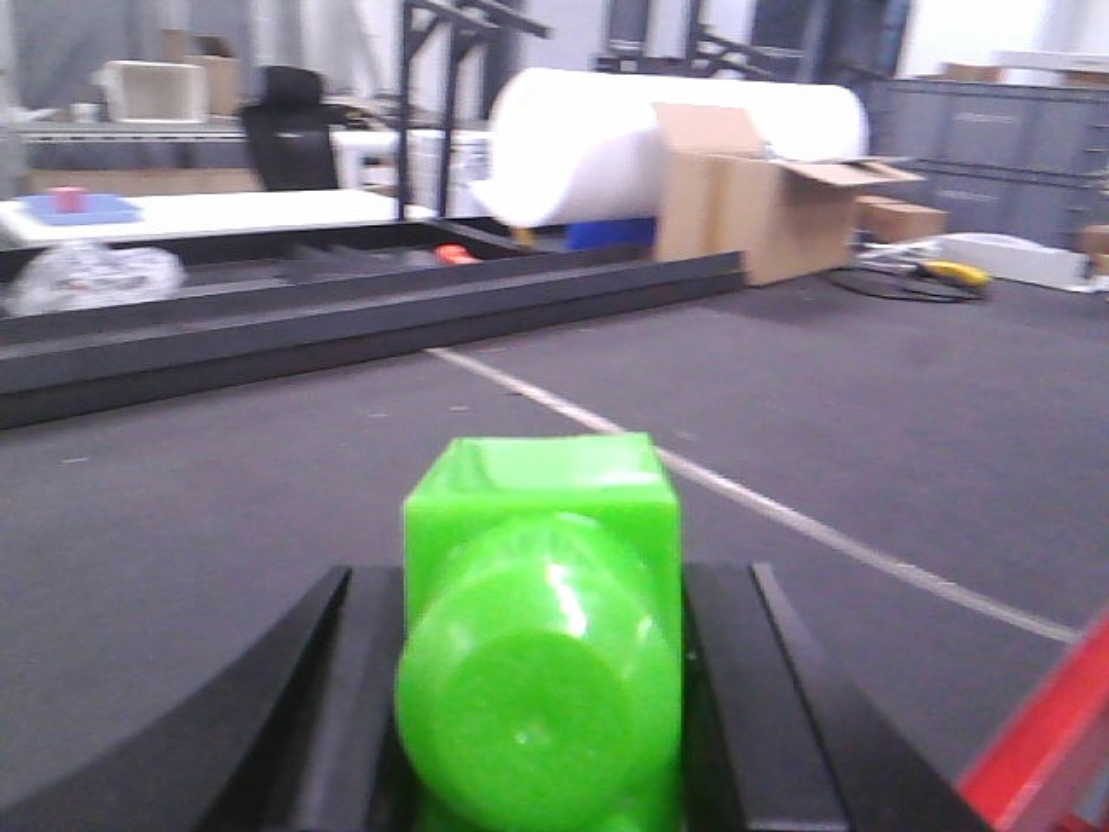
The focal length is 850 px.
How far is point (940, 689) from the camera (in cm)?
61.4
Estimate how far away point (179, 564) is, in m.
0.699
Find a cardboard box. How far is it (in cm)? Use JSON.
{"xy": [784, 212], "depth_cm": 179.6}
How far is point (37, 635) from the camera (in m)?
0.607
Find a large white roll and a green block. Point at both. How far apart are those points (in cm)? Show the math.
Large white roll: at (579, 155), depth ≈ 194.8 cm
Green block: at (541, 675), depth ≈ 8.8 cm
Difference across the image ≈ 54.7 cm
Depth difference = 194.8 − 8.8 = 186.0 cm
Total distance = √(difference across the image² + depth difference²) = √(54.7² + 186.0²) = 193.9 cm
